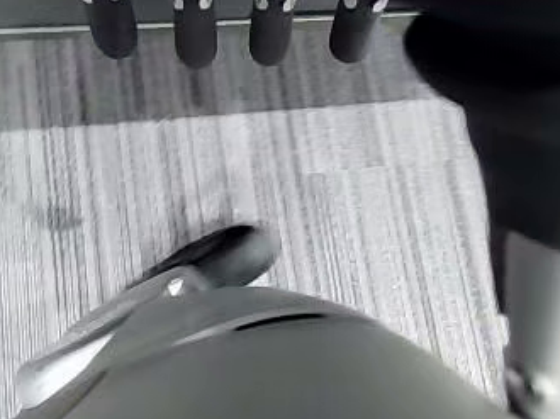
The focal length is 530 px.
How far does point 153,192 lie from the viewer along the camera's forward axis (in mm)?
606

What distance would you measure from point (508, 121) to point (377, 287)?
1.967 feet

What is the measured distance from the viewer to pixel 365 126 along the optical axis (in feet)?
2.244

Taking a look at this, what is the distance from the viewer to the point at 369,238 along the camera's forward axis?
2.178 ft

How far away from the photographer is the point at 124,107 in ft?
1.998

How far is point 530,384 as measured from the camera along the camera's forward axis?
0.103m

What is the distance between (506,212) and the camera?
8.7cm

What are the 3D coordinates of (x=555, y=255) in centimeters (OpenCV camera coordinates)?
(4.2, 0.7, 8.5)

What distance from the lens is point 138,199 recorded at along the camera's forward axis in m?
0.600

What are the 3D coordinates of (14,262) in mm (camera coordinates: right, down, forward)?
(-284, 55, 564)

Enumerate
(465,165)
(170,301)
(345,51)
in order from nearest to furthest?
(345,51) < (170,301) < (465,165)

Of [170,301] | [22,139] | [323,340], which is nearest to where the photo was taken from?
[323,340]

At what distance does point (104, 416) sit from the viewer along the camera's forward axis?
96 mm

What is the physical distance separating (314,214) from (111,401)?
21.78 inches

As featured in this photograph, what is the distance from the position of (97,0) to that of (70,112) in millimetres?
498

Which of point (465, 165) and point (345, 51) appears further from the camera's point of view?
point (465, 165)

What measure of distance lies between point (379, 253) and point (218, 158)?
230 mm

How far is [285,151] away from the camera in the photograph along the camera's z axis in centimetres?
65.1

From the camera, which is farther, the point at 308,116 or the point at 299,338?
the point at 308,116

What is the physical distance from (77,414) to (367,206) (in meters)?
0.592

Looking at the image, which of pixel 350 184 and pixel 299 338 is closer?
pixel 299 338

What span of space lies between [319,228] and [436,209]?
16.1 centimetres

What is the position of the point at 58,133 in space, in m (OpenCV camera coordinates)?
(-0.251, -0.087, 0.588)
